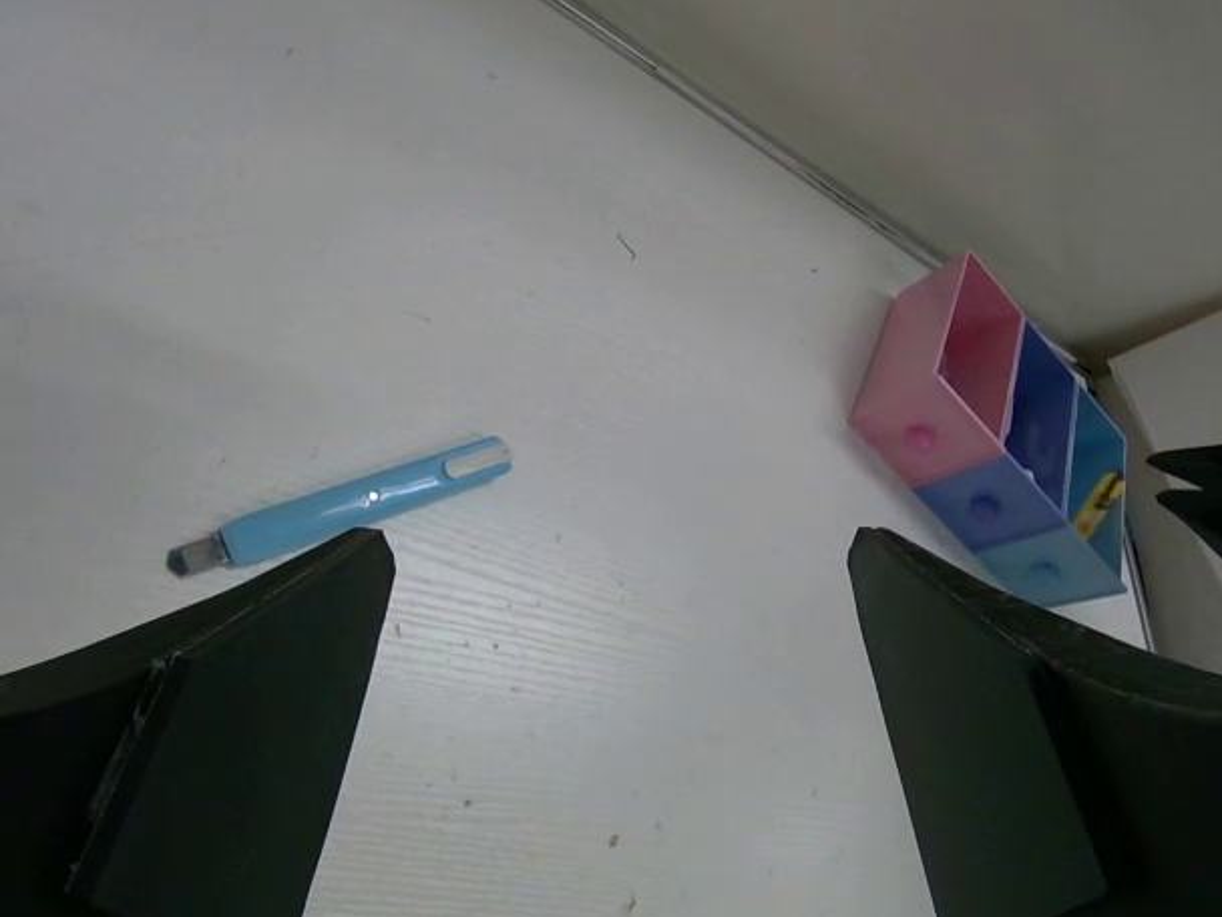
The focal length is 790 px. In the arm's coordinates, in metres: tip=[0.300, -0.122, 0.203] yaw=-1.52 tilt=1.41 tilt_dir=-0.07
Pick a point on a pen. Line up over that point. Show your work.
Pen: pixel (340, 505)
Where the gripper would land: (325, 702)
Offset right in the image ~ -0.010 m
Offset up in the image ~ 0.073 m
Image right, in the arm's axes = (cos(yaw), sin(yaw)) = (cos(-1.52), sin(-1.52)) = (0.051, -0.999)
Image up, in the arm's axes = (-sin(yaw), cos(yaw)) = (0.999, 0.051)
Move = offset right * image right + offset up * image up = -0.010 * (0.051, -0.999) + 0.073 * (0.999, 0.051) = (0.072, 0.014) m
Goal = tip + move = (0.300, -0.122) + (0.072, 0.014) = (0.372, -0.108) m
Distance to move = sqrt(0.072**2 + 0.014**2) = 0.073 m
Lined up to begin with (within 0.02 m)? 0.073 >= 0.02, so no
